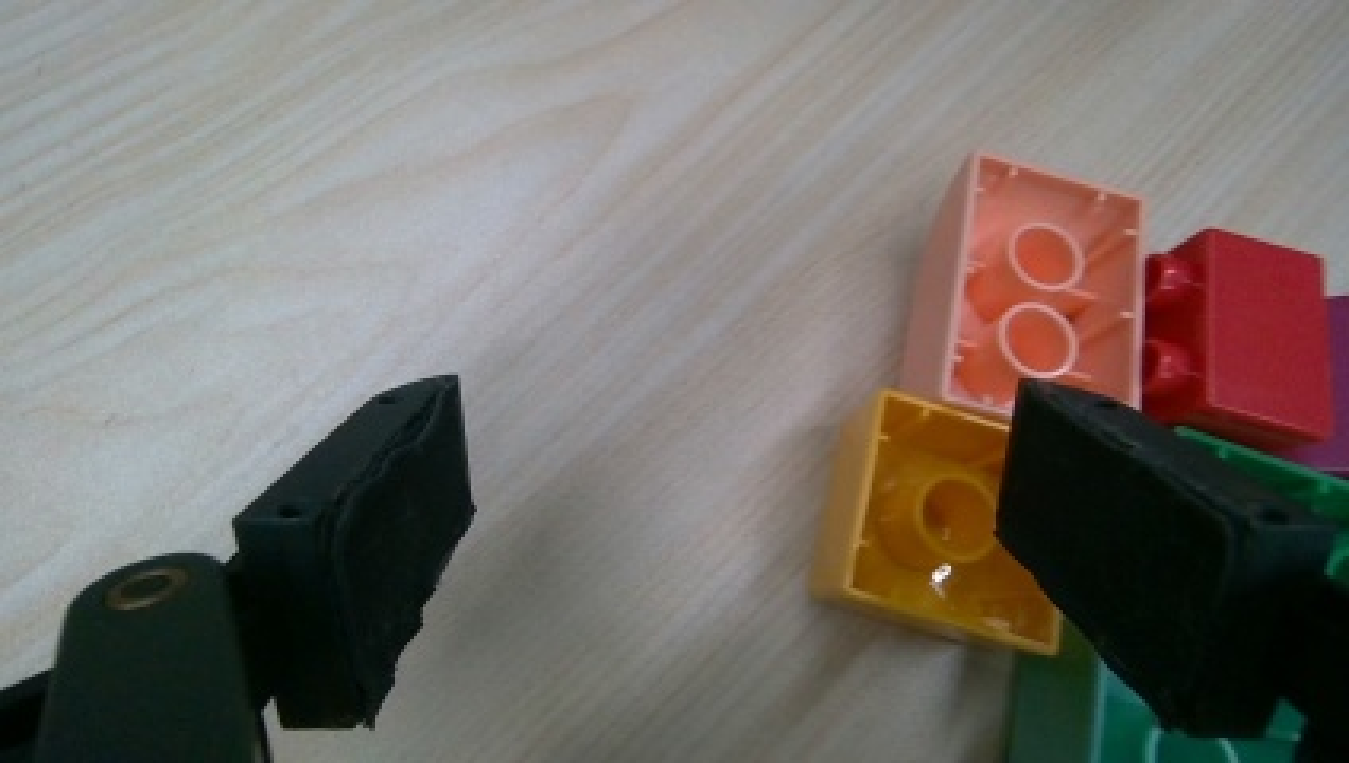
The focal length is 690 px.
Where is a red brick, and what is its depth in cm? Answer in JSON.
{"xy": [1248, 335], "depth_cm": 10.5}
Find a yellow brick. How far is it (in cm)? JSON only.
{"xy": [914, 526], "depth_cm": 10.5}
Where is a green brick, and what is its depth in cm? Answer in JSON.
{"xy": [1115, 716], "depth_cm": 9.9}
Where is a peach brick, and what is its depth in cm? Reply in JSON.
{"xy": [1032, 287], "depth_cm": 11.5}
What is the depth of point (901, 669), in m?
0.116
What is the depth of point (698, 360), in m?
0.130
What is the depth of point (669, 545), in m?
0.119
